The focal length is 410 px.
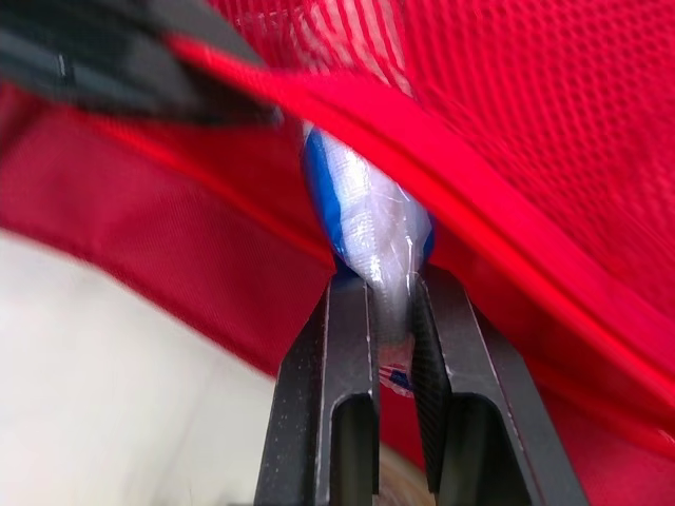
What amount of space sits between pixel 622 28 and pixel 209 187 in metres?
0.123

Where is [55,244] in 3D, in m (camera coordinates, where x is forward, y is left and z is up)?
(0.136, 0.094, 0.004)

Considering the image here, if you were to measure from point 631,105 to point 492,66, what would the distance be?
0.037 m

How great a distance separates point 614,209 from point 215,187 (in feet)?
0.357

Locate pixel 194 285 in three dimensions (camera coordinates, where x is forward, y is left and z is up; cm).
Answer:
(12.7, 4.5, -0.9)

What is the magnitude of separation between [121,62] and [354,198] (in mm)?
50

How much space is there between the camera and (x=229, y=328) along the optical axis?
124mm

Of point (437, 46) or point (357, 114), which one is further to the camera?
point (437, 46)

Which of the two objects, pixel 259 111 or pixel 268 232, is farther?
pixel 268 232

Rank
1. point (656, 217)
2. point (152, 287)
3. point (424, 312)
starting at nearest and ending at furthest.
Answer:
point (424, 312)
point (656, 217)
point (152, 287)

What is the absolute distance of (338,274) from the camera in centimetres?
8.1

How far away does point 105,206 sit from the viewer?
133 millimetres

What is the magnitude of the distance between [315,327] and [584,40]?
104 mm

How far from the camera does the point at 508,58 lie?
0.107 metres

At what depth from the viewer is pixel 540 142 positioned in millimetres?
104

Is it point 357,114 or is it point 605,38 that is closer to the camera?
point 357,114

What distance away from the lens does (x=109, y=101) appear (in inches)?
3.01

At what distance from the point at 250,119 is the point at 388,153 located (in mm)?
28

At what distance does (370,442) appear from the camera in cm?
6.1

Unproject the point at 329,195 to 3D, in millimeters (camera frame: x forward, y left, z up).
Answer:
(80, 2, 12)

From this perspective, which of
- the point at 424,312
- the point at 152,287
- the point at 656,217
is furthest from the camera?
the point at 152,287

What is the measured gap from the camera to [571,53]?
0.107 metres

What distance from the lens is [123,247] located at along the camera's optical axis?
132mm
